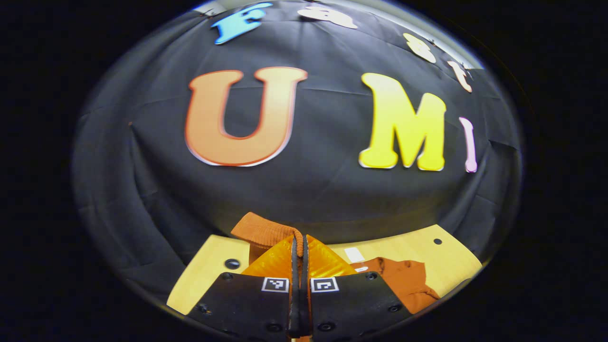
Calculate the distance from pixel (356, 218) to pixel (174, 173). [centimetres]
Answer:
59 centimetres
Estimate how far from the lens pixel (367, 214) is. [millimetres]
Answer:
421 millimetres
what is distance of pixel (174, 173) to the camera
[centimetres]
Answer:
35 centimetres
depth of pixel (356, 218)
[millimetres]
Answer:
427 millimetres
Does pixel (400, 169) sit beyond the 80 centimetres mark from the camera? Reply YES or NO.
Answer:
NO
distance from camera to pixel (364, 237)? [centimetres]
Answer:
49 centimetres
